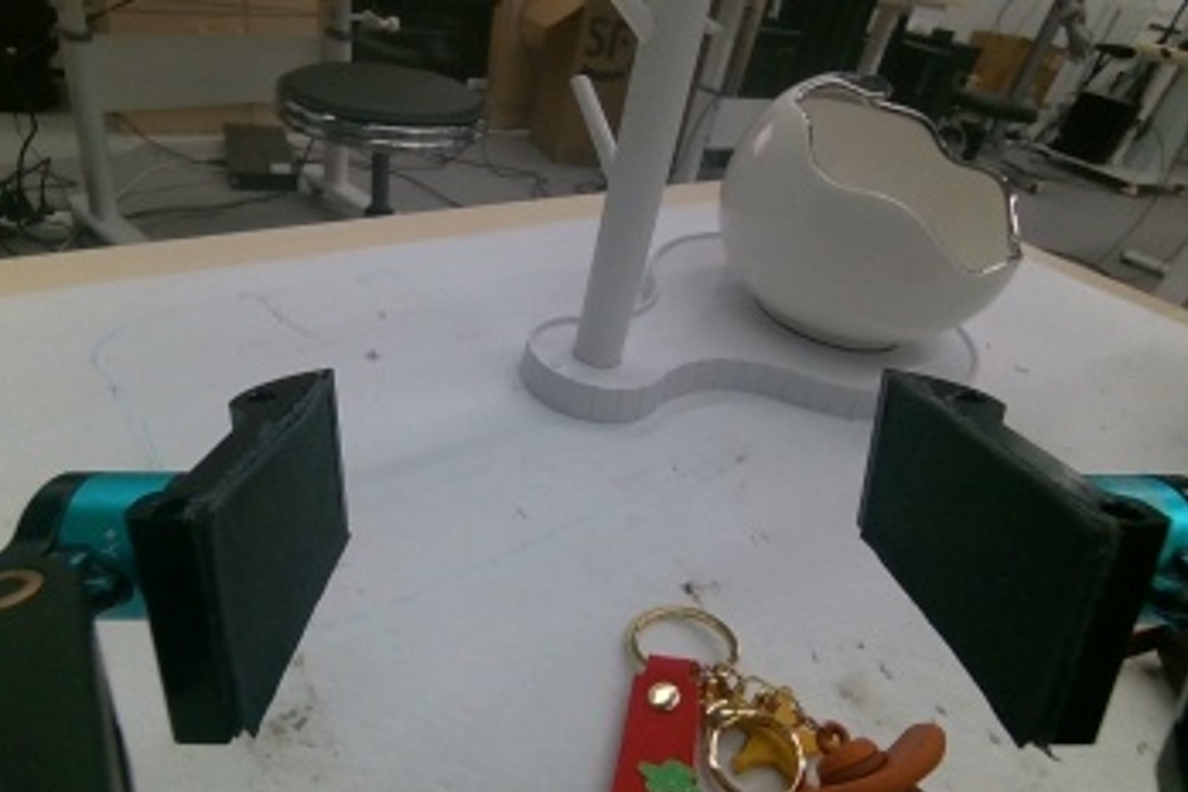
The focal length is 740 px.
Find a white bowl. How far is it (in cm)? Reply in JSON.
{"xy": [868, 227], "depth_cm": 28.9}
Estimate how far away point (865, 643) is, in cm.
21.7
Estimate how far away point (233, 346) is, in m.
0.286
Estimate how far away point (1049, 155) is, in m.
3.705
